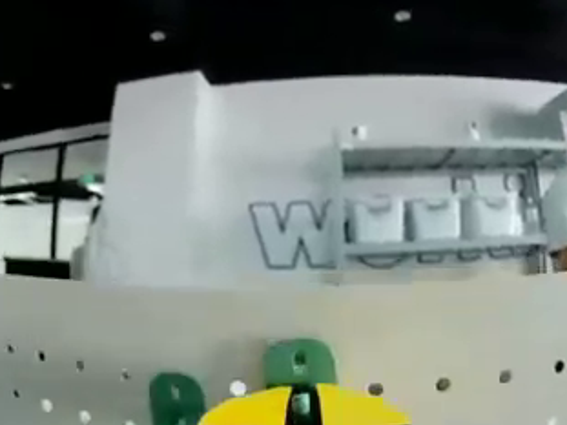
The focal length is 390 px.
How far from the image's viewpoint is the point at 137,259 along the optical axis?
2475 millimetres

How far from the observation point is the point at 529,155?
2.208 metres

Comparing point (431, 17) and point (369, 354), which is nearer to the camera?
point (369, 354)

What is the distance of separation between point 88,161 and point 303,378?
385.7 centimetres

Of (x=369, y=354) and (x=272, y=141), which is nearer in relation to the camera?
(x=369, y=354)

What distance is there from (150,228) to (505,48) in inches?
110.17

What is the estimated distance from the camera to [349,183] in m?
2.567

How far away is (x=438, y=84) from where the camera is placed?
2.634 meters

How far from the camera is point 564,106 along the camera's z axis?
202.1cm

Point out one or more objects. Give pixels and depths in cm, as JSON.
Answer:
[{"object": "green plastic hook assembly", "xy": [299, 362], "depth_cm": 12.9}, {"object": "plate", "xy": [533, 376], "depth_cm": 12.0}]

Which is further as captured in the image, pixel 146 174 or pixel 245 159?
pixel 245 159

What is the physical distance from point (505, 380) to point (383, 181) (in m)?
2.505

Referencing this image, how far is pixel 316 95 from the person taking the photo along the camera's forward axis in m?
2.764

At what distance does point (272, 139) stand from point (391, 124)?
863 millimetres

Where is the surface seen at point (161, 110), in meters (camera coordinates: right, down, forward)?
(-0.894, -0.739, 2.653)

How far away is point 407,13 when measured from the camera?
2.062 m

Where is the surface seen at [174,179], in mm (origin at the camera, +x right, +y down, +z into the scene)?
(-743, -220, 2548)

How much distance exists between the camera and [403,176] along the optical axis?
8.308 ft
